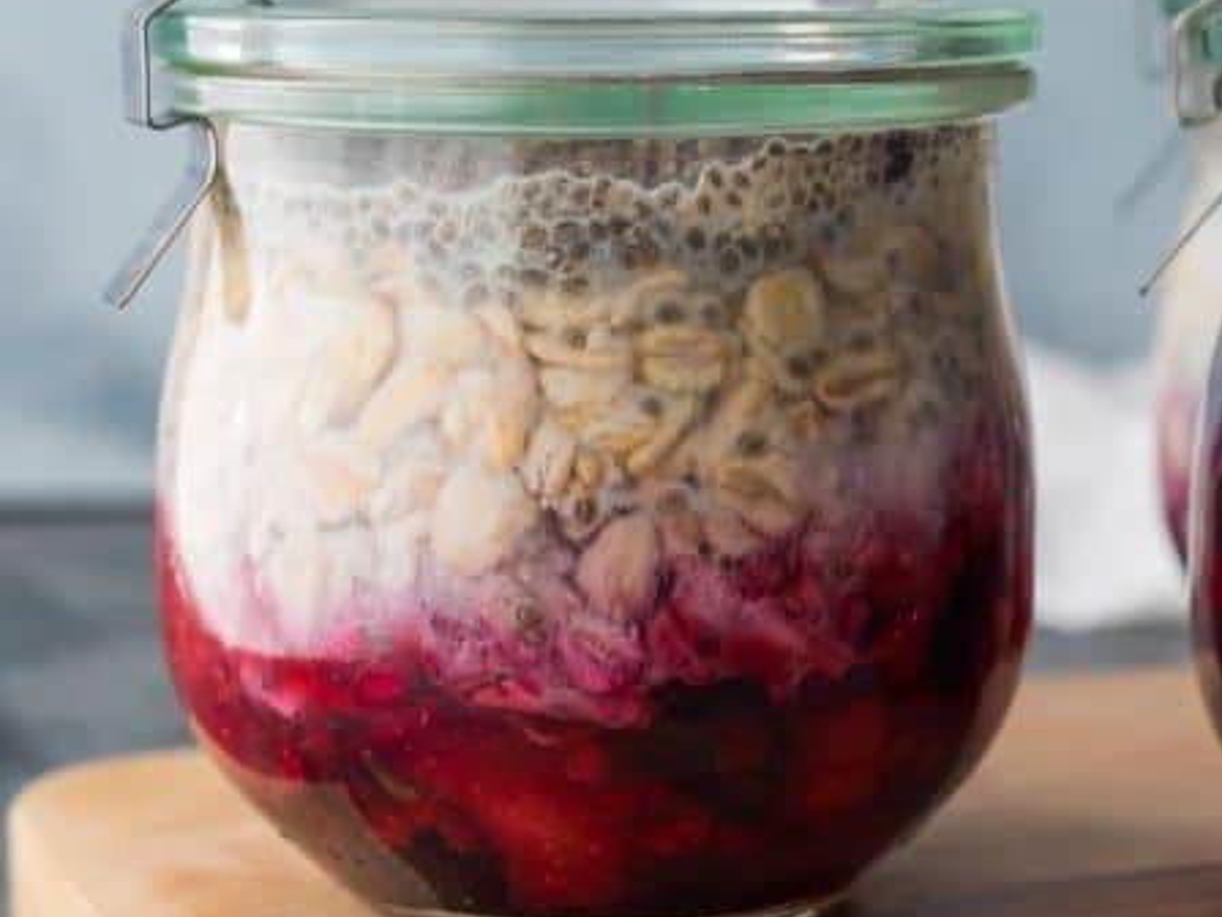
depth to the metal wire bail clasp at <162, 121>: 0.43 m
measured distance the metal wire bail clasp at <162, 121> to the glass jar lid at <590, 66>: 0.04 m
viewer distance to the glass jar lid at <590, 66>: 0.41 m
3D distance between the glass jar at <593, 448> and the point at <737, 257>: 0.02 m
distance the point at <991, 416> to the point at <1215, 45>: 0.04 m
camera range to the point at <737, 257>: 0.41 m
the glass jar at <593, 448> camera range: 0.41 m
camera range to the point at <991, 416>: 0.43 m
